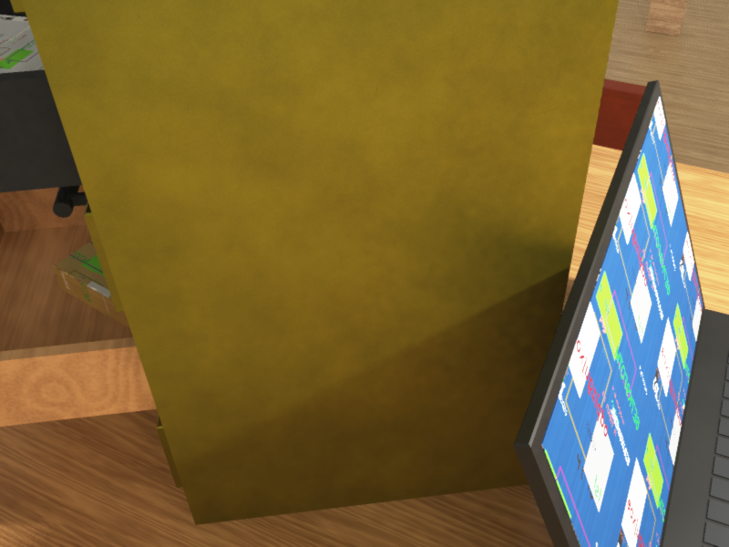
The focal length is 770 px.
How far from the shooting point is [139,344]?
42.5 cm

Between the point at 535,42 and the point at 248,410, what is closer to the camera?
the point at 535,42

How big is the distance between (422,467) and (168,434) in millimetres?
173

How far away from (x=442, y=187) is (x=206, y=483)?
26.9 centimetres

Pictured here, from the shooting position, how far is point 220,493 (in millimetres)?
524

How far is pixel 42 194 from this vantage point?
62.1 centimetres

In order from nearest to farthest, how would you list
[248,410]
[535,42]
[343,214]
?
1. [535,42]
2. [343,214]
3. [248,410]

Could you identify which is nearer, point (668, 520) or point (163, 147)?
point (163, 147)

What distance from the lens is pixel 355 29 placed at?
32.2 cm

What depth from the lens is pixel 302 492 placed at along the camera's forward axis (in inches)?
21.05

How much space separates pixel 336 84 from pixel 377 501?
0.327 metres

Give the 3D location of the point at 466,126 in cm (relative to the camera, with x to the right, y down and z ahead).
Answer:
(4.7, -6.8, 35.9)

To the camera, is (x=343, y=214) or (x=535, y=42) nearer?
(x=535, y=42)

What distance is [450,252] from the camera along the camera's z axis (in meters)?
0.408

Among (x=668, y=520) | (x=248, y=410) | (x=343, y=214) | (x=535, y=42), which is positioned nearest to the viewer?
(x=535, y=42)

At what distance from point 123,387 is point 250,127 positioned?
21.4 centimetres

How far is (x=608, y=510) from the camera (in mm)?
413

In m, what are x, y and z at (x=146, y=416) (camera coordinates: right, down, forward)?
(-0.175, 0.115, 0.621)

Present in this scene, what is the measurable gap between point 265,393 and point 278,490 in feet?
0.334

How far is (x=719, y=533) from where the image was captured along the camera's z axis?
512mm

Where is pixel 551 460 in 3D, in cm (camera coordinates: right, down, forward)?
(8.4, 8.4, 34.7)

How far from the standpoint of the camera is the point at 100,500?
0.563 m

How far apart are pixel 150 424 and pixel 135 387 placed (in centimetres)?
14.4
